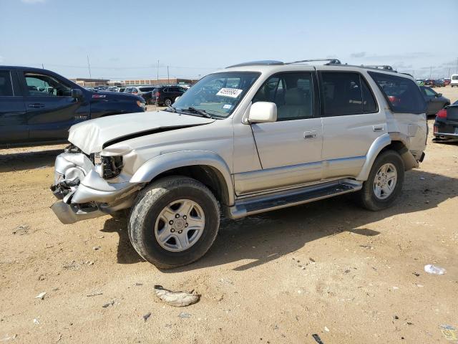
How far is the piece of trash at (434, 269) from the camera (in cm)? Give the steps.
Endpoints: (423, 267), (445, 272)
Physical span ≈ 21.4 cm
Span in the image = √((445 - 423)² + (272 - 267)²) = 23 px
Focal length ≈ 370 px
Distance = focal length · physical span / span in the image = 370 · 21.4 / 23 = 344.3 cm
